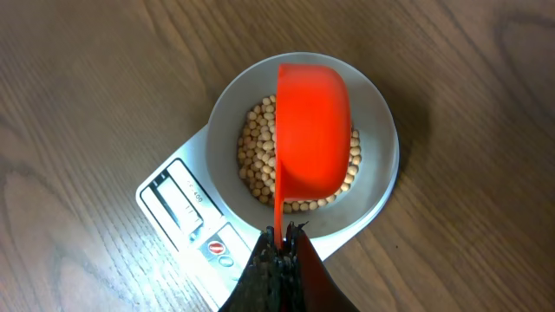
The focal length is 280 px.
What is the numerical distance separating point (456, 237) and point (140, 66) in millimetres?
337

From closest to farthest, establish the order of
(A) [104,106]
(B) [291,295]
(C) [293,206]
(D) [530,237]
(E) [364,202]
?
(B) [291,295]
(E) [364,202]
(C) [293,206]
(D) [530,237]
(A) [104,106]

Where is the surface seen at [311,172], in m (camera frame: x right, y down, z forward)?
(0.013, 0.006, 0.097)

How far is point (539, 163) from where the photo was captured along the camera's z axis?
233mm

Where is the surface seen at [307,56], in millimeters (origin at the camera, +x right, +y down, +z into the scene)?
(21, -63, 181)

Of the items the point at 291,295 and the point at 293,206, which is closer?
the point at 291,295

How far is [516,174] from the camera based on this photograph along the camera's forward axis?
0.769ft

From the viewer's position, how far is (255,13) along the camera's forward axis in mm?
279

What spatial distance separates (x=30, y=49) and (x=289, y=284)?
39.2 centimetres

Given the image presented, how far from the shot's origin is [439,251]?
0.236 m

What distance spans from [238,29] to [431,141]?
0.688ft

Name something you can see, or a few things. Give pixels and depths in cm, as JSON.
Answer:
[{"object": "bowl", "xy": [381, 152], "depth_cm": 18.0}, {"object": "red scoop", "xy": [313, 129], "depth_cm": 9.7}]

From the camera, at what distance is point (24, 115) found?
0.300m

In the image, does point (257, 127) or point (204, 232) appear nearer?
point (257, 127)

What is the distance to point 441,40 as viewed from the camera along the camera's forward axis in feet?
0.832

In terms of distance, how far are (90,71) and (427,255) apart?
37.2 centimetres

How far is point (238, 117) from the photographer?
0.210m

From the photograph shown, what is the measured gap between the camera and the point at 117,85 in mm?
290
